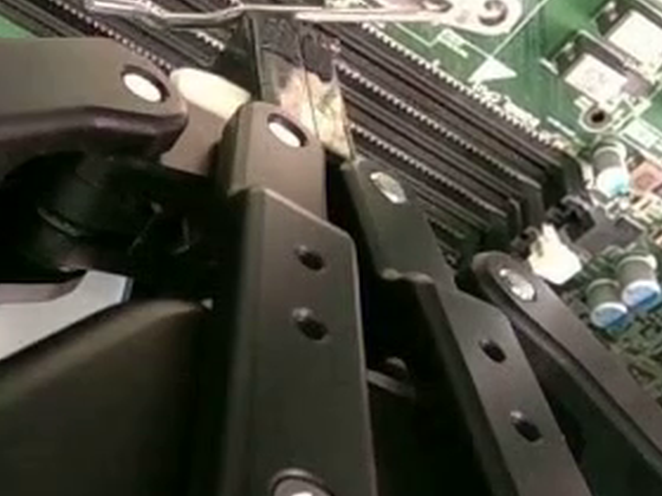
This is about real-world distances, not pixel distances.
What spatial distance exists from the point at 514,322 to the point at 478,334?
17 millimetres

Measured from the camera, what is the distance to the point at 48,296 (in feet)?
0.368

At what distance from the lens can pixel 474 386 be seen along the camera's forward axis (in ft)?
0.320

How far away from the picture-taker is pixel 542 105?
0.643 feet

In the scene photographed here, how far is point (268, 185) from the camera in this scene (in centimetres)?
11.3

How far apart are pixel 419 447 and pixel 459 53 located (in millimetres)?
110

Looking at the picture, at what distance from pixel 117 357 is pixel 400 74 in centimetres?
11.9

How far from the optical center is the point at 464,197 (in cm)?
20.9

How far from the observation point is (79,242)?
0.374ft

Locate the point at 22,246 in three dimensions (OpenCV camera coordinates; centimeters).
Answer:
(-3.8, 0.0, 11.2)

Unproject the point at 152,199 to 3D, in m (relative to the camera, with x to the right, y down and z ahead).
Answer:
(-0.023, -0.006, 0.117)

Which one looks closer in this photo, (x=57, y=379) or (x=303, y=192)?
(x=57, y=379)

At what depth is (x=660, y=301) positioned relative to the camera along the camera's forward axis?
230 millimetres

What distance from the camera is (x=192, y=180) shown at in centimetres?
11.9

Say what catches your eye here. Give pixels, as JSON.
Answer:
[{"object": "thin socket lever wire", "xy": [187, 17]}]

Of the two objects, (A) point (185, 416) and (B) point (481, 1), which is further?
(B) point (481, 1)

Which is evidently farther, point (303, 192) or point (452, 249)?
point (452, 249)

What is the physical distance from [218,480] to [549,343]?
2.62 inches
